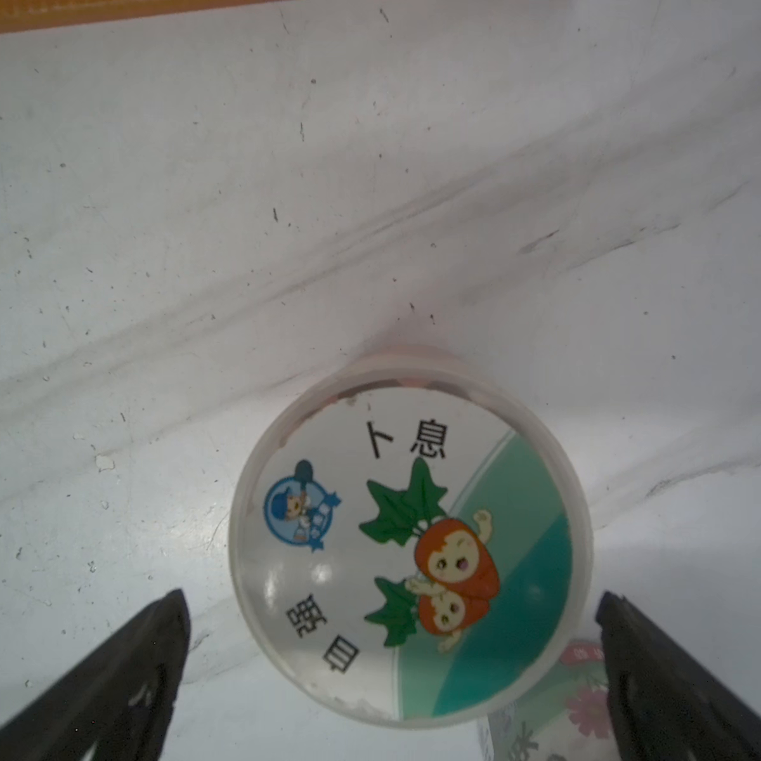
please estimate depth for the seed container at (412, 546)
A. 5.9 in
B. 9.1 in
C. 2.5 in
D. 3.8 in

D. 3.8 in

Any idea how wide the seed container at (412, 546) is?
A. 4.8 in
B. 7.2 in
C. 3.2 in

C. 3.2 in

